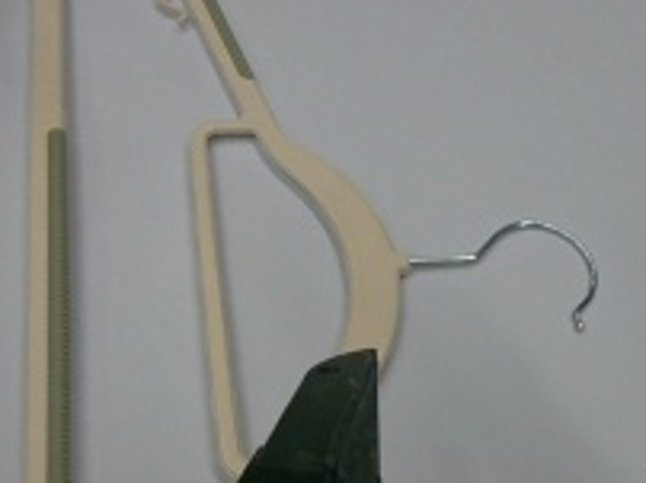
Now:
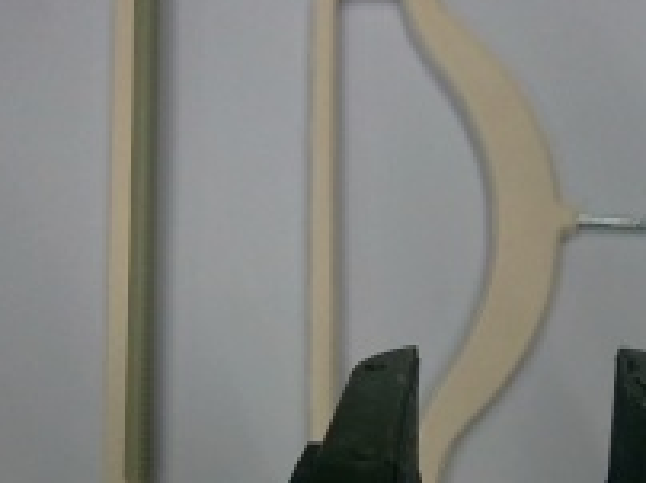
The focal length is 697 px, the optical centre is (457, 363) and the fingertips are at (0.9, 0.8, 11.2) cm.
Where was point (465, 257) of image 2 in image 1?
[328, 298]
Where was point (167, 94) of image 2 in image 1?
[76, 212]
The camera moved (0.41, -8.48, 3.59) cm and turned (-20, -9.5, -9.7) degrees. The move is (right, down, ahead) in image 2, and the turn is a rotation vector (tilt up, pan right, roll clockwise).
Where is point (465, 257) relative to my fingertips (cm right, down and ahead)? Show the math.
Match in image 1: (328, 298)
Lens distortion: small
Without the rotation = (328, 298) rotated by (20, 9.5, 9.7) degrees = (474, 24)
Parallax in y = 24 - 257 = -233 px
Pixels from centre = 24 - 363 = -339 px
Depth = (focal length * move down - pixels from centre * move ahead) / parallax = (697 * (-8.48) - (-339) * 3.59) / (-233) = (-5910.56 - (-1217.01)) / (-233) = -4693.55 / (-233) = 20.1 cm
Right of the camera = (x - centre x) * depth / focal length = (465 - 457) * 20.1 / 697 = 0.2 cm
Down from the camera = (y - centre y) * depth / focal length = (257 - 363) * 20.1 / 697 = -3.1 cm
From the fingertips = (right, down, depth) - fingertips = (0.2, -3.1, 20.1) - (0.9, 0.8, 11.2) = (-0.7, -3.9, 8.9) cm
If I closed now, would that point be between the fingertips? no
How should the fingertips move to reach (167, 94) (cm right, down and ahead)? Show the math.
Match in image 1: (76, 212)
Lens distortion: small
Without the rotation = (76, 212) rotated by (20, 9.5, 9.7) degrees = (221, -114)
Parallax in y = -114 - 94 = -208 px
Pixels from centre = -114 - 363 = -477 px
Depth = (focal length * move down - pixels from centre * move ahead) / parallax = (697 * (-8.48) - (-477) * 3.59) / (-208) = (-5910.56 - (-1712.43)) / (-208) = -4198.13 / (-208) = 20.2 cm
Right of the camera = (x - centre x) * depth / focal length = (167 - 457) * 20.2 / 697 = -8.4 cm
Down from the camera = (y - centre y) * depth / focal length = (94 - 363) * 20.2 / 697 = -7.8 cm
From the fingertips = (right, down, depth) - fingertips = (-8.4, -7.8, 20.2) - (0.9, 0.8, 11.2) = (-9.3, -8.6, 9.0) cm
If I closed now, would that point be between the fingertips? no
